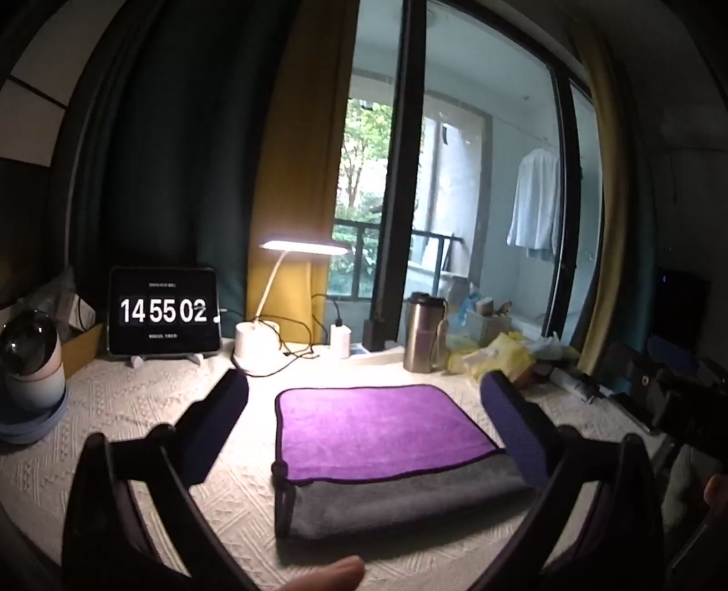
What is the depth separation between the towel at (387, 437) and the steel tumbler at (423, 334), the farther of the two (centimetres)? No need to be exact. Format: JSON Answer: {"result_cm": 20}
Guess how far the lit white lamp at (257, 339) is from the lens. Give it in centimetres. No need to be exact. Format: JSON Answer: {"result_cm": 51}
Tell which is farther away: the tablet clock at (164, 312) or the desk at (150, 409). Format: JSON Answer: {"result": "tablet clock"}
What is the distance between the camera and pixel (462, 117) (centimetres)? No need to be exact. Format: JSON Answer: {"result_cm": 199}
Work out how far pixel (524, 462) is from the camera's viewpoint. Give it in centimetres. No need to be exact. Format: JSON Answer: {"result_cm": 7}
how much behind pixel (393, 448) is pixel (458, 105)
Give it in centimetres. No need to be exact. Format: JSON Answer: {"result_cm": 163}
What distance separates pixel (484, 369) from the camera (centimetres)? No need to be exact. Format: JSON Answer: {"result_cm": 48}
